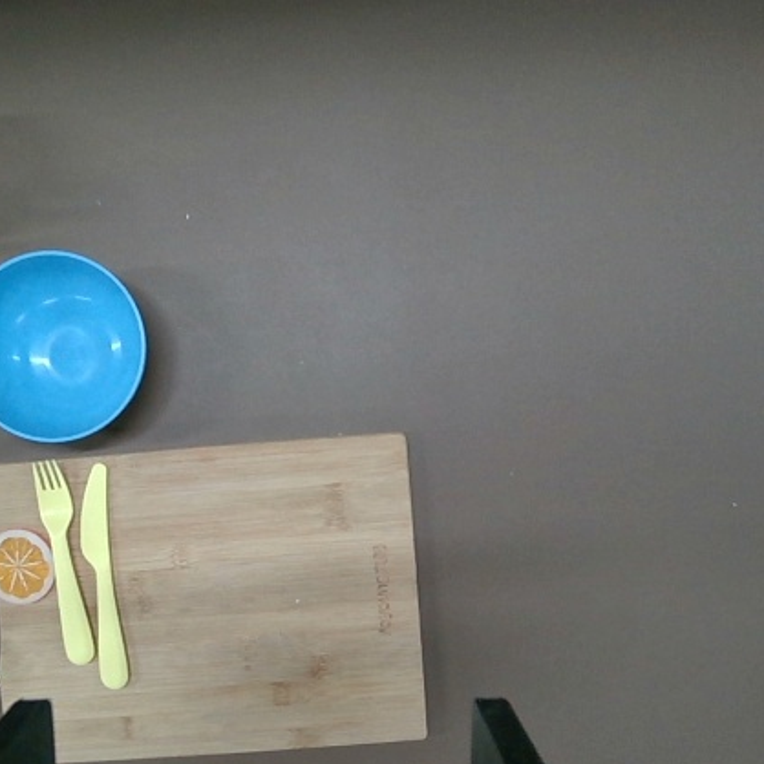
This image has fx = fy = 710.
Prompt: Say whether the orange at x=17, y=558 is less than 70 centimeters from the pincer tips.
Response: yes

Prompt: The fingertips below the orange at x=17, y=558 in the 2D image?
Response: yes

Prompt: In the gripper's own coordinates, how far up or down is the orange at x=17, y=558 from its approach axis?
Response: down 5.6 centimeters

